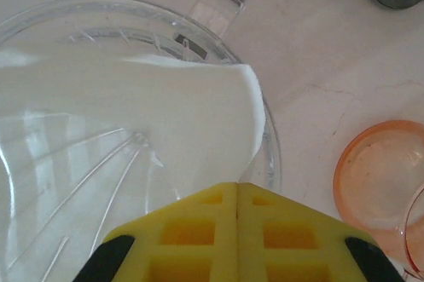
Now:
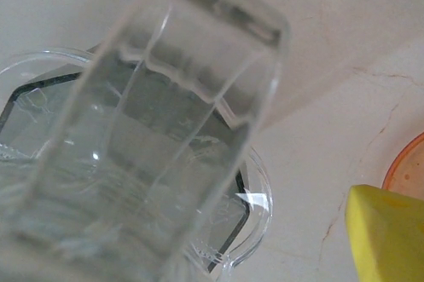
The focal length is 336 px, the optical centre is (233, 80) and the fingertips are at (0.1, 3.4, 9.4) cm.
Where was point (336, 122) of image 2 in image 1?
[300, 124]
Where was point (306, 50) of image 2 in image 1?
[279, 71]
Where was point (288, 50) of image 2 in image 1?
[266, 70]
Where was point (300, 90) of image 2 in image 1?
[275, 100]
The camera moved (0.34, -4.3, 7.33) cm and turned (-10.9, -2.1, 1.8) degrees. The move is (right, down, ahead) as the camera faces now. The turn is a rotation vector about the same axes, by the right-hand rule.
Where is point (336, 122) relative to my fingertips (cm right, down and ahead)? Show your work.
In image 1: (300, 124)
Lens distortion: small
Corrected for the turn = (300, 124) rotated by (10.9, 2.1, -1.8) degrees = (313, 58)
Parallax in y = 58 - 122 = -64 px
Pixels from centre = 58 - 80 = -22 px
Depth = (focal length * move down - pixels from centre * move ahead) / parallax = (336 * (-4.3) - (-22) * 7.33) / (-64) = (-1444.8 - (-161.26)) / (-64) = -1283.54 / (-64) = 20.1 cm
Right of the camera = (x - centre x) * depth / focal length = (336 - 233) * 20.1 / 336 = 6.2 cm
Down from the camera = (y - centre y) * depth / focal length = (122 - 80) * 20.1 / 336 = 2.5 cm
Offset = (right, down, depth) - fingertips = (6.2, 2.5, 20.1) - (0.1, 3.4, 9.4) = (6.1, -0.9, 10.7) cm
Between the fingers? no
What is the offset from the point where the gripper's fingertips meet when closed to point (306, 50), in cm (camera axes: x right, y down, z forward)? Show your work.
In image 1: (279, 71)
Lens distortion: small
Corrected for the turn = (279, 71) rotated by (10.9, 2.1, -1.8) degrees = (292, 4)
Parallax in y = 4 - 50 = -46 px
Pixels from centre = 4 - 80 = -76 px
Depth = (focal length * move down - pixels from centre * move ahead) / parallax = (336 * (-4.3) - (-76) * 7.33) / (-46) = (-1444.8 - (-557.08)) / (-46) = -887.72 / (-46) = 19.3 cm
Right of the camera = (x - centre x) * depth / focal length = (306 - 233) * 19.3 / 336 = 4.2 cm
Down from the camera = (y - centre y) * depth / focal length = (50 - 80) * 19.3 / 336 = -1.7 cm
Offset = (right, down, depth) - fingertips = (4.2, -1.7, 19.3) - (0.1, 3.4, 9.4) = (4.1, -5.1, 9.9) cm
Between the fingers? no
